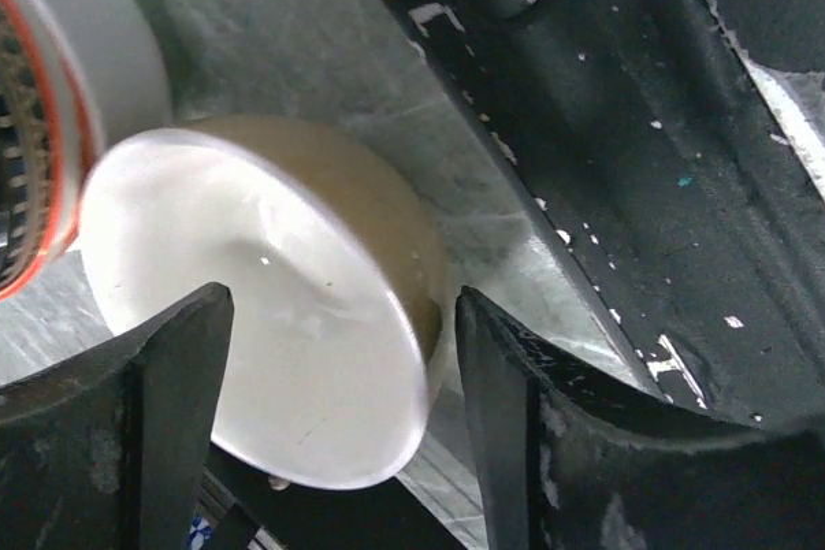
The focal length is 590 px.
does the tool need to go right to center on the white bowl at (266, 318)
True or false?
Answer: false
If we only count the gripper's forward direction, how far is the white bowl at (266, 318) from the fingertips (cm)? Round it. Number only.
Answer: 3
